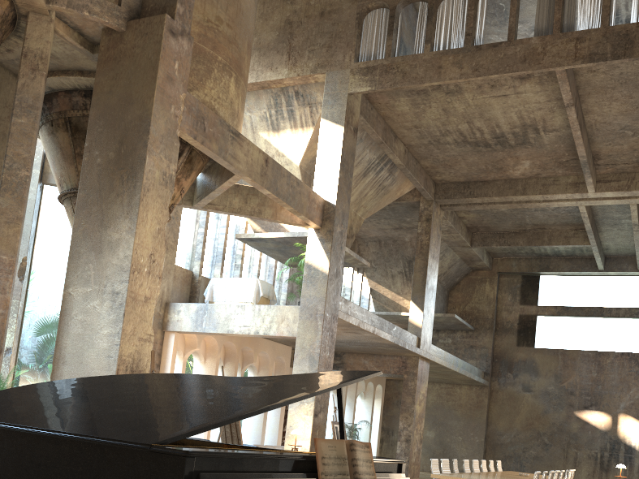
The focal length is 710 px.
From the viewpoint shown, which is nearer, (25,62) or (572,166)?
(25,62)

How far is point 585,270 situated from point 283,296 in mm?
13398

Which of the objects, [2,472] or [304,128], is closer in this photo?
[2,472]

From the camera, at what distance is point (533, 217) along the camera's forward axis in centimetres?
2527

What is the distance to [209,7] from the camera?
12.5 m

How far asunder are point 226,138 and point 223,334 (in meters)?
5.78

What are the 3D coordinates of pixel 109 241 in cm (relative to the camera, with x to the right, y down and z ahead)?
(-269, 3, 918)

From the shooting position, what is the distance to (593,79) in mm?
16030

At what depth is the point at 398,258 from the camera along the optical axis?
28.2 m

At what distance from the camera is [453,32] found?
53.2 feet

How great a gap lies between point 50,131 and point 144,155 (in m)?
3.91

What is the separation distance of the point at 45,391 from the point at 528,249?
92.8 ft

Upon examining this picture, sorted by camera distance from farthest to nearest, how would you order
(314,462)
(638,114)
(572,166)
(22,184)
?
(572,166), (638,114), (22,184), (314,462)

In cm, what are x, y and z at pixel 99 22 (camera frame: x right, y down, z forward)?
(-291, -283, 989)

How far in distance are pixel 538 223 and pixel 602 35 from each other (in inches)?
477

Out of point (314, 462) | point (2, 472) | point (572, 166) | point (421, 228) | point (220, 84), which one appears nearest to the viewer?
point (2, 472)

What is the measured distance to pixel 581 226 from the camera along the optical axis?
1010 inches

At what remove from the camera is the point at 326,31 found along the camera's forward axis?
1726cm

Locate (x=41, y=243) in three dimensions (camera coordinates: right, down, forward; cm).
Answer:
(-2006, 33, 5154)

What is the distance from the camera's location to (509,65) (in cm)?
1505

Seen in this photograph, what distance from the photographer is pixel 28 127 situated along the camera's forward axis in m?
9.47

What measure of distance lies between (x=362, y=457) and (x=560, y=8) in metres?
14.4

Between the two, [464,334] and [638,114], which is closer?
[638,114]
